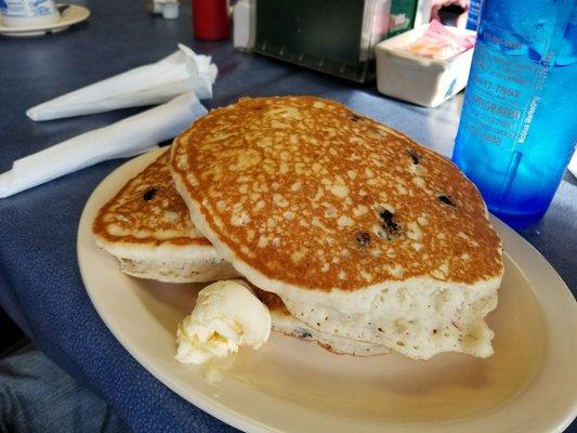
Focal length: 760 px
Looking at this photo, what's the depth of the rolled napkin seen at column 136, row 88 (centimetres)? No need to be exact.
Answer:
61
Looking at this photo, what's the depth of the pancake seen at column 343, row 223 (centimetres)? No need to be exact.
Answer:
39
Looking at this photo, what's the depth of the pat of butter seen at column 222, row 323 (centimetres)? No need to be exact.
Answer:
36
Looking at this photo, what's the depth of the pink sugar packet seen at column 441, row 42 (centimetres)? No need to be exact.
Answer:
64
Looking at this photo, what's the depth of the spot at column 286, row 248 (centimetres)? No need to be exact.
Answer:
38
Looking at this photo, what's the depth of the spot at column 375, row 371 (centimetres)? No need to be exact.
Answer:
38
